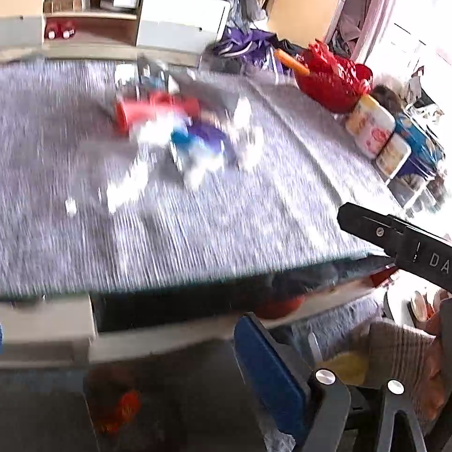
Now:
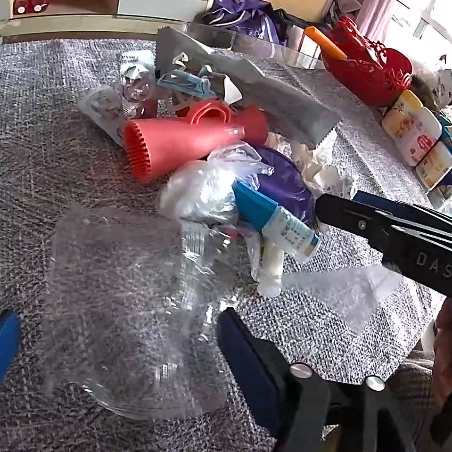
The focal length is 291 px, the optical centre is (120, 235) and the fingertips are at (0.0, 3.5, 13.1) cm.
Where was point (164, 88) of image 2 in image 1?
[139, 87]
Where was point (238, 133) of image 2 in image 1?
[179, 110]
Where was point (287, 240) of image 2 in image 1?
[201, 156]
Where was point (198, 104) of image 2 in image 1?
[155, 94]
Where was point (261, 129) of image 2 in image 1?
[195, 109]
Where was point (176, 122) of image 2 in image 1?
[143, 104]
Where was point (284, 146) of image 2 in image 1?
[215, 121]
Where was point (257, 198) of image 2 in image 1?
[182, 136]
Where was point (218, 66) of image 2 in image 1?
[168, 74]
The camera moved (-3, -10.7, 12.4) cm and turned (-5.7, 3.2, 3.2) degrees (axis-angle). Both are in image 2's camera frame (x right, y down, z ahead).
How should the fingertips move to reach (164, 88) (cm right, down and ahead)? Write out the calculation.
Same point in image 1: (139, 87)
Lens distortion: significant, but it mostly cancels in the depth
Corrected for the turn = (139, 87) rotated by (5.7, -3.2, -3.2) degrees = (114, 48)
Shift in x = 114 - 164 = -50 px
Pixels from centre = 114 - 120 = -6 px
Depth = (focal length * move right - pixels from centre * move ahead) / shift = (291 * (-3) - (-6) * 12.4) / (-50) = (-873 - (-74.4)) / (-50) = -798.6 / (-50) = 16.0 cm
Right of the camera ≈ 2.7 cm
Down from the camera ≈ -9.0 cm
From the fingertips = (right, down, depth) - fingertips = (2.7, -9.0, 16.0) - (0.0, 3.5, 13.1) = (2.7, -12.5, 2.9) cm
Is that point where the fingertips would close? no
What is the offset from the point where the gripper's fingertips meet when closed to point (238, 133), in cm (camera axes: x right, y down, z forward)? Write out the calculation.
Same point in image 1: (179, 110)
Lens distortion: significant, but it mostly cancels in the depth
Corrected for the turn = (179, 110) rotated by (5.7, -3.2, -3.2) degrees = (157, 73)
Shift in x = 157 - 238 = -81 px
Pixels from centre = 157 - 120 = 37 px
Depth = (focal length * move right - pixels from centre * move ahead) / shift = (291 * (-3) - 37 * 12.4) / (-81) = (-873 - 458.8) / (-81) = -1331.8 / (-81) = 16.4 cm
Right of the camera ≈ 7.4 cm
Down from the camera ≈ -6.4 cm
From the fingertips = (right, down, depth) - fingertips = (7.4, -6.4, 16.4) - (0.0, 3.5, 13.1) = (7.4, -9.9, 3.3) cm
Is that point where the fingertips would close? no
